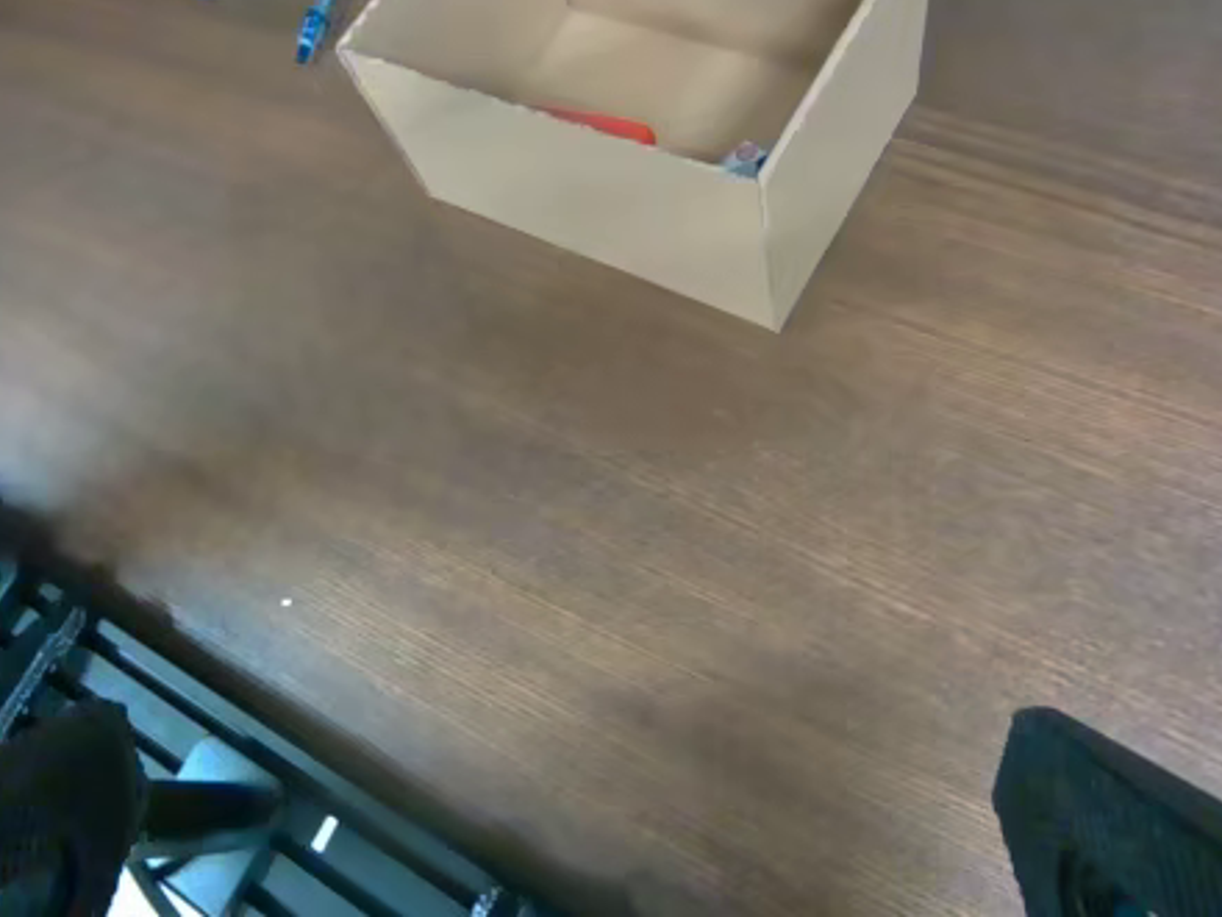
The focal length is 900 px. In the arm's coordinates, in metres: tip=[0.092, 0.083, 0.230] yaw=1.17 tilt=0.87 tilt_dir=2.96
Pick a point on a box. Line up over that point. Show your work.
Box: at (726, 29)
Where the gripper would land: (749, 789)
Error right in the picture ≈ 0.015 m (measured parallel to the ground, though from here the point appears left of the landing spot)
Error up in the picture ≈ 0.339 m
Picture right, in the arm's axes = (cos(yaw), sin(yaw)) = (cos(1.17), sin(1.17)) = (0.390, 0.921)
Picture up, in the arm's axes = (-sin(yaw), cos(yaw)) = (-0.921, 0.390)
Move = error right · picture right + error up · picture up = 0.015 · (0.390, 0.921) + 0.339 · (-0.921, 0.390) = (-0.306, 0.146) m
Target = tip + move = (0.092, 0.083) + (-0.306, 0.146) = (-0.214, 0.229) m
Distance to move = √((-0.306)² + 0.146²) = 0.339 m
Lined up before the move (within 0.02 m)? 0.339 ≥ 0.02, so no
